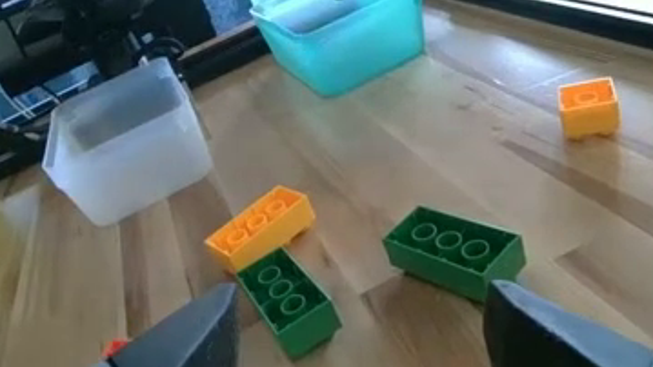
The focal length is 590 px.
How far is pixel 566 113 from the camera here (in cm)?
36.0

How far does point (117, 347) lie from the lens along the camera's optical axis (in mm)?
342

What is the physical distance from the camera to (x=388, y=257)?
321 millimetres

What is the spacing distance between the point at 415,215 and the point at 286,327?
0.309 ft

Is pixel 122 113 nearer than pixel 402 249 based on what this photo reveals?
No

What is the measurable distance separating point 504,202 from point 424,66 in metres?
0.23

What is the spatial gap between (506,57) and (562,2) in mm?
77

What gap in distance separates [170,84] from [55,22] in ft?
0.47

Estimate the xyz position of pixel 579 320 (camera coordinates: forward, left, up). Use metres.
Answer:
(0.087, -0.037, -0.020)

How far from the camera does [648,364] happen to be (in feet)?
0.24

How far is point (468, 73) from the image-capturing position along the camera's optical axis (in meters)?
0.50

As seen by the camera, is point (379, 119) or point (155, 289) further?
point (379, 119)

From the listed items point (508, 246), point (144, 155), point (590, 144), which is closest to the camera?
point (508, 246)

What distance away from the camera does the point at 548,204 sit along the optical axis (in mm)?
327

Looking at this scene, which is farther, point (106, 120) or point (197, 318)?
point (106, 120)

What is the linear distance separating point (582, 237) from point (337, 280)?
0.13 metres

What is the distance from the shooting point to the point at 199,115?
63.0cm

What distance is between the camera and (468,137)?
0.41 meters

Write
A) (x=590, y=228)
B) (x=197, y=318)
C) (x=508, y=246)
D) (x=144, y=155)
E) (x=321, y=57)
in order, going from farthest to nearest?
(x=321, y=57) → (x=144, y=155) → (x=590, y=228) → (x=508, y=246) → (x=197, y=318)

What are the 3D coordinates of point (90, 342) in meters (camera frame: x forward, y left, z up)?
(0.359, 0.148, -0.099)

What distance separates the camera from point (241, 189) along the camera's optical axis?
459 mm

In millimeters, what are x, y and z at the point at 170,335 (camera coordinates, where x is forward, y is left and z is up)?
(81, 22, -21)

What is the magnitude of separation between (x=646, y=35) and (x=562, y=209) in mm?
201
